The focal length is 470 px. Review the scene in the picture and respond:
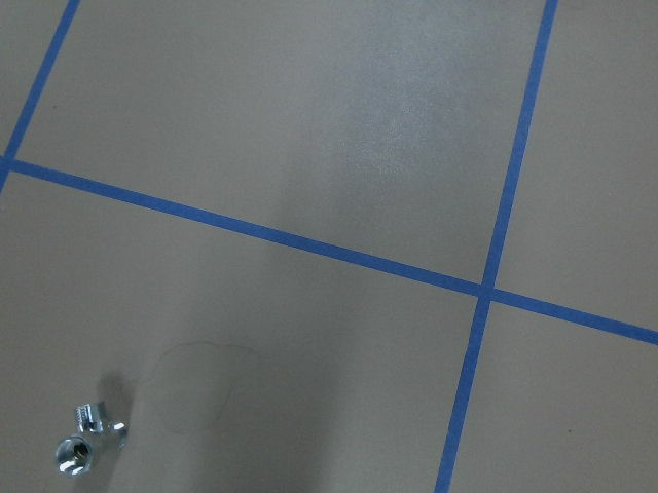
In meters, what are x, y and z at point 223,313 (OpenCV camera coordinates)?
(-0.082, 0.054, 0.369)

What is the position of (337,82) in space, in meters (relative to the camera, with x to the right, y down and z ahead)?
(0.007, -0.137, 0.400)

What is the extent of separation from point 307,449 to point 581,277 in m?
0.248

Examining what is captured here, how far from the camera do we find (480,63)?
0.401m

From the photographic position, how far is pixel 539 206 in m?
0.380

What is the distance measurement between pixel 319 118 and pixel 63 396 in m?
0.296

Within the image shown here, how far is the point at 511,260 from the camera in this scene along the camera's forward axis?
373 mm

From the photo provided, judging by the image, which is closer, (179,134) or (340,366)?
(340,366)

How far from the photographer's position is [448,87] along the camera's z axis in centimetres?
39.8

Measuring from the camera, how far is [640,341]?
0.361 meters

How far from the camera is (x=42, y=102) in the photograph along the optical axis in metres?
0.400

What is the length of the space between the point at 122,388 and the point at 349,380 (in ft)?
0.564

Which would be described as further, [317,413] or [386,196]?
[386,196]

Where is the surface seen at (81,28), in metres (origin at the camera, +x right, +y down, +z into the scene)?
(-0.215, -0.188, 0.411)

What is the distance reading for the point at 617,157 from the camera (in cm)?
38.6

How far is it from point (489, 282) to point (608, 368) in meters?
0.108

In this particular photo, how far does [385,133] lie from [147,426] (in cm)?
29.5

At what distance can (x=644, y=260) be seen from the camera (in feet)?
1.219

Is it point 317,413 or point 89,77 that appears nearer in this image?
point 317,413

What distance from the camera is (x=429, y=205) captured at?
1.250 feet

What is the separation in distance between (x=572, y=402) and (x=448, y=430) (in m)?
0.095
